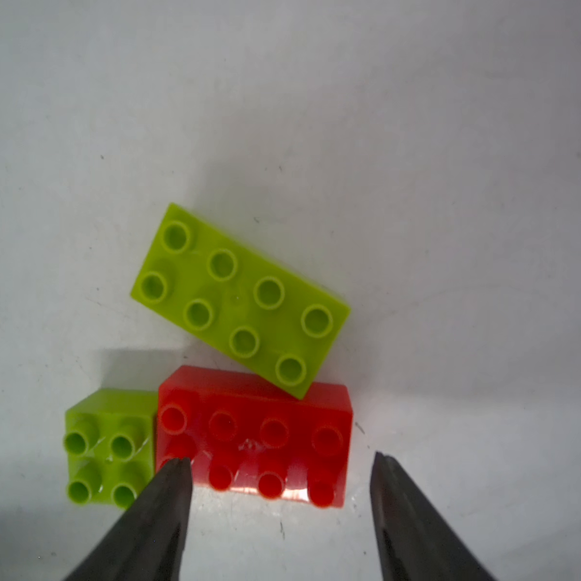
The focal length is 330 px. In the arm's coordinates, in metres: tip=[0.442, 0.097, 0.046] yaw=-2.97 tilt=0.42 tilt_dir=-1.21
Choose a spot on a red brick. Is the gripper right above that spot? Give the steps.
Red brick: at (253, 436)
Spot straight below the gripper: (283, 455)
Gap right in the picture ≈ -0.010 m
Gap up in the picture ≈ 0.004 m
Picture right, in the arm's axes = (cos(yaw), sin(yaw)) = (cos(-2.97), sin(-2.97)) = (-0.985, -0.171)
Picture up, in the arm's axes = (-sin(yaw), cos(yaw)) = (0.171, -0.985)
Move = gap right × picture right + gap up × picture up = -0.010 × (-0.985, -0.171) + 0.004 × (0.171, -0.985) = (0.011, -0.002) m
New position = tip + move = (0.442, 0.097) + (0.011, -0.002) = (0.453, 0.095) m
Length of the move = √(0.011² + (-0.002)²) = 0.011 m
Lined up (within 0.02 m)? 0.011 < 0.02, so yes
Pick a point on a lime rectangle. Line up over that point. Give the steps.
Lime rectangle: at (239, 298)
Spot straight below the gripper: (283, 455)
Gap right in the picture ≈ -0.014 m
Gap up in the picture ≈ 0.047 m
Picture right, in the arm's axes = (cos(yaw), sin(yaw)) = (cos(-2.97), sin(-2.97)) = (-0.985, -0.171)
Picture up, in the arm's axes = (-sin(yaw), cos(yaw)) = (0.171, -0.985)
Move = gap right × picture right + gap up × picture up = -0.014 × (-0.985, -0.171) + 0.047 × (0.171, -0.985) = (0.022, -0.044) m
New position = tip + move = (0.442, 0.097) + (0.022, -0.044) = (0.464, 0.053) m
Length of the move = √(0.022² + (-0.044)²) = 0.049 m
Lined up before moving (within 0.02 m)? 0.049 ≥ 0.02, so no
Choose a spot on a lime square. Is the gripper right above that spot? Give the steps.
Lime square: at (108, 449)
Spot straight below the gripper: (283, 455)
Gap right in the picture ≈ -0.058 m
Gap up in the picture ≈ 0.000 m
Picture right, in the arm's axes = (cos(yaw), sin(yaw)) = (cos(-2.97), sin(-2.97)) = (-0.985, -0.171)
Picture up, in the arm's axes = (-sin(yaw), cos(yaw)) = (0.171, -0.985)
Move = gap right × picture right + gap up × picture up = -0.058 × (-0.985, -0.171) + 0.000 × (0.171, -0.985) = (0.057, 0.010) m
New position = tip + move = (0.442, 0.097) + (0.057, 0.010) = (0.499, 0.107) m
Length of the move = √(0.057² + 0.010²) = 0.058 m
Lined up (within 0.02 m)? 0.058 ≥ 0.02, so no
